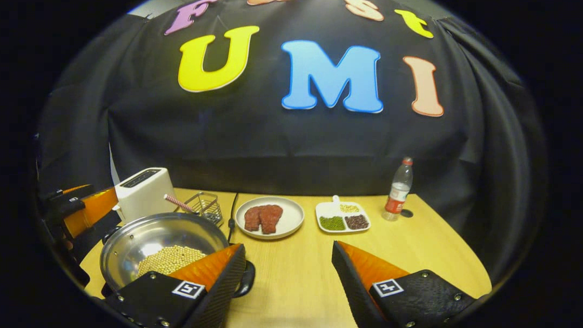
### From where this photo was taken, how far away is point (309, 113)?
55.6 centimetres or so.

### Give me the depth of point (286, 233).
The camera is 41.1 centimetres from point (286, 233).

### Which one's nearer, point (319, 48) or point (249, 259)?
Point (249, 259) is the nearer one.

### Depth to point (316, 93), please.
It's roughly 53.3 centimetres from the lens.

### How far does the camera sit from point (221, 135)?
Somewhere near 59.8 centimetres.

### Please report the distance between the lens and point (189, 69).
I'd say 50.3 centimetres.

